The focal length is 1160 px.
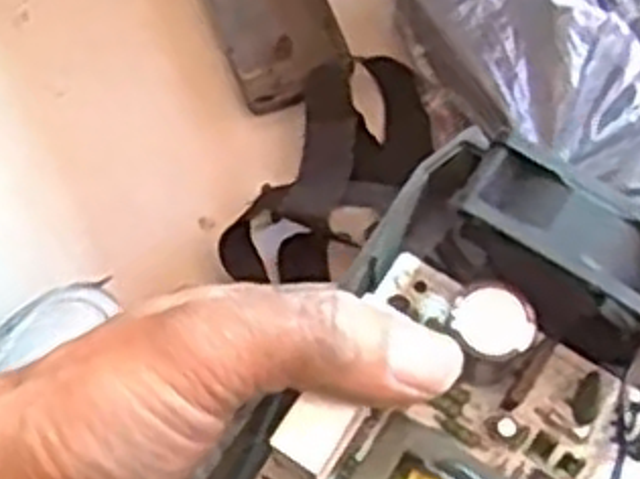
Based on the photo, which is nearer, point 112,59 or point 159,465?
point 159,465

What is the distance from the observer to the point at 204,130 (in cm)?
83.7

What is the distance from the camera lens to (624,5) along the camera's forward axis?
79.2 centimetres

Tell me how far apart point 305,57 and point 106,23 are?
0.15 meters

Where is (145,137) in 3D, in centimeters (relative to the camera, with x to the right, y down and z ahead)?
(-12.7, -7.5, 83.8)

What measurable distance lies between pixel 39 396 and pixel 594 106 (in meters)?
0.54

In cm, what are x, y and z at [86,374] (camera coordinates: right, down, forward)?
(-5.7, 3.3, 28.1)

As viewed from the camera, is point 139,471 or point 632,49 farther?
point 632,49

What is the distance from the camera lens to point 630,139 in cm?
75.1

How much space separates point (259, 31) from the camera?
0.84 metres

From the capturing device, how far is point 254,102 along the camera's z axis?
0.83m

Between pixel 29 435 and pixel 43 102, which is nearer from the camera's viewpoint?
pixel 29 435

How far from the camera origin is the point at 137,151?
2.749 ft

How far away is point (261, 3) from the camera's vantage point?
849 mm

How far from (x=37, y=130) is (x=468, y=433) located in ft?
1.90

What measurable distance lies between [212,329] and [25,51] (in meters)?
0.61

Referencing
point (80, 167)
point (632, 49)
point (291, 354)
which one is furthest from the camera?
point (80, 167)

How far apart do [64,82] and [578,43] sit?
0.36 meters

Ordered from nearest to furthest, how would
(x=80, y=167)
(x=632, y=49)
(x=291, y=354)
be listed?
(x=291, y=354), (x=632, y=49), (x=80, y=167)

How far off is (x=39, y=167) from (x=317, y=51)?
0.719 feet

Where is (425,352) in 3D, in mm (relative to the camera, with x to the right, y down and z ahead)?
(25, 27, 283)

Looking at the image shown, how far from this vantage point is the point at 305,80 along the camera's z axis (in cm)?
82.9

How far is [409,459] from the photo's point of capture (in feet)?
0.99
